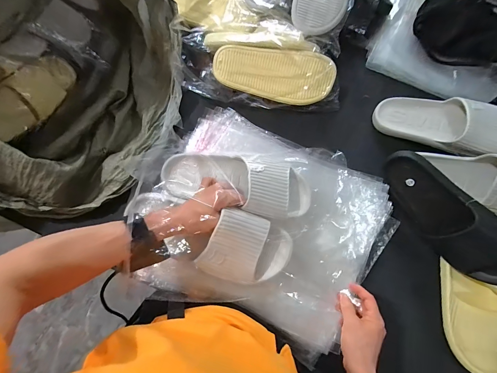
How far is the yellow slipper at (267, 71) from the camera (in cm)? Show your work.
Edge pixels: (212, 69), (335, 80)
Actual size parallel to the image plane ≈ 27.1 cm
Size in the image = √((335 − 212)² + (80 − 69)²) = 123 px
Focal length ≈ 260 px
Depth = focal length × actual size / size in the image = 260 × 27.1 / 123 = 57.3 cm
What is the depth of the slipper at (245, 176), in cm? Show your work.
Edge pixels: (161, 171), (311, 197)
Actual size parallel to the image plane ≈ 26.1 cm
Size in the image = √((311 − 161)² + (197 − 171)²) = 152 px
Depth = focal length × actual size / size in the image = 260 × 26.1 / 152 = 44.6 cm
